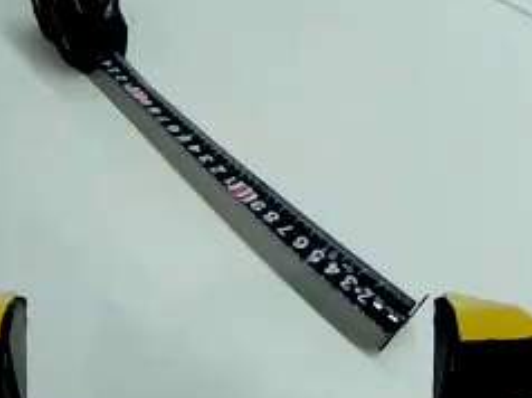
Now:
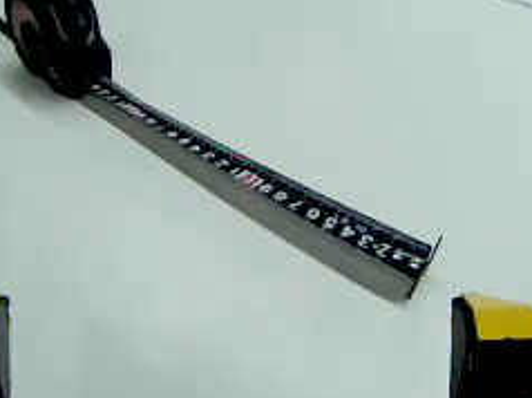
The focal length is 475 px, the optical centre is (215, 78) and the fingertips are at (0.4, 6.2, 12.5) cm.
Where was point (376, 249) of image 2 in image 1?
[358, 293]
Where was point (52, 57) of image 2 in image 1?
[66, 27]
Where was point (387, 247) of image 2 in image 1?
[369, 293]
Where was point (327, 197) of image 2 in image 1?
[318, 226]
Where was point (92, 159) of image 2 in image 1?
[92, 141]
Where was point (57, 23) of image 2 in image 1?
out of view
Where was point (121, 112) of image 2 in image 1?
[127, 96]
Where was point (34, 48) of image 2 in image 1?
[49, 15]
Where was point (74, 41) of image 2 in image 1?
[90, 13]
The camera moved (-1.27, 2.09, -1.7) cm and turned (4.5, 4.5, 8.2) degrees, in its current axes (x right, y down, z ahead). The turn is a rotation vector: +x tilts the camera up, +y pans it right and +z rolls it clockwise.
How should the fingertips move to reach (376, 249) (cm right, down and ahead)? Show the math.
In image 1: (358, 293)
Lens distortion: too large to triangulate
Depth by eye ≈ 19.8 cm
Right of the camera ≈ 7.4 cm
Down from the camera ≈ 7.8 cm
Offset = (right, down, depth) − fingertips = (7.4, 7.8, 19.8) − (0.4, 6.2, 12.5) = (7.0, 1.6, 7.3) cm
Would the fingertips close on that exact spot? no
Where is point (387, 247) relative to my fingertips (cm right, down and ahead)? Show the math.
In image 1: (369, 293)
Lens distortion: too large to triangulate
Depth by eye ≈ 19.8 cm
Right of the camera ≈ 7.9 cm
Down from the camera ≈ 7.7 cm
Offset = (right, down, depth) − fingertips = (7.9, 7.7, 19.8) − (0.4, 6.2, 12.5) = (7.5, 1.5, 7.3) cm
Would the fingertips close on that exact spot? no
